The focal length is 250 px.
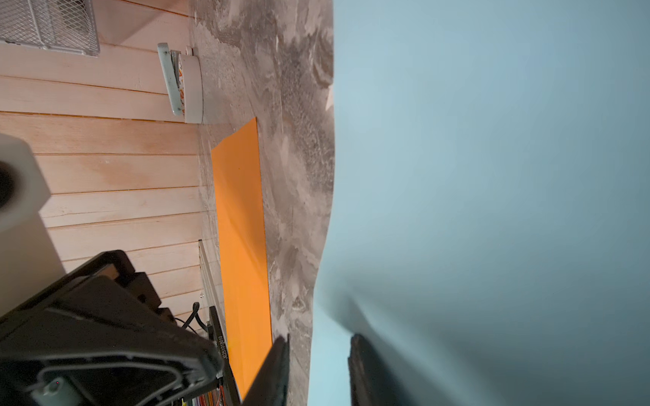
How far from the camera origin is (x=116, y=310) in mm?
108

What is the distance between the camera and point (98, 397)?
4.14 inches

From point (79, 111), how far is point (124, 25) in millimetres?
163

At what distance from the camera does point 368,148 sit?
0.254ft

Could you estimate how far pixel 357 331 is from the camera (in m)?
0.094

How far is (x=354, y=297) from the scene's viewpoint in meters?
0.093

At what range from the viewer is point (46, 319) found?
9.9cm

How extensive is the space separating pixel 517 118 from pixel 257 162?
154mm

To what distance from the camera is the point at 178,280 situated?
25.65 inches

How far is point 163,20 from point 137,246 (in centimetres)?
43.9

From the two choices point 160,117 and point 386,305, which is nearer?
point 386,305

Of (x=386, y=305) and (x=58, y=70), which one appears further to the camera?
(x=58, y=70)

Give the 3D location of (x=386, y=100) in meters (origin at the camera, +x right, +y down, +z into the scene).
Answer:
(0.016, -0.026, 0.069)

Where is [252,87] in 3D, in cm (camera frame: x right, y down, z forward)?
(-4.9, -7.2, 17.1)

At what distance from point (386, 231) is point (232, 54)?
0.200m

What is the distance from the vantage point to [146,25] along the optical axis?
450mm

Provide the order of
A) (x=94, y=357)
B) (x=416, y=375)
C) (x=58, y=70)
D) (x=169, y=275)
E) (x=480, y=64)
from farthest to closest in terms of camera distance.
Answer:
(x=169, y=275), (x=58, y=70), (x=94, y=357), (x=416, y=375), (x=480, y=64)

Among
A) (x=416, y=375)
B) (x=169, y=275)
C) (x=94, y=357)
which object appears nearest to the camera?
(x=416, y=375)

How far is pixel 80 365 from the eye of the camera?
0.092m

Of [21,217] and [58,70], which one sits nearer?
[21,217]

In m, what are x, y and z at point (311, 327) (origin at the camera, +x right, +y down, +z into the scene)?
(-0.007, 0.059, 0.129)

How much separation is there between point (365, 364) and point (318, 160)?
0.234 feet

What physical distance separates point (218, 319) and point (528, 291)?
0.506m
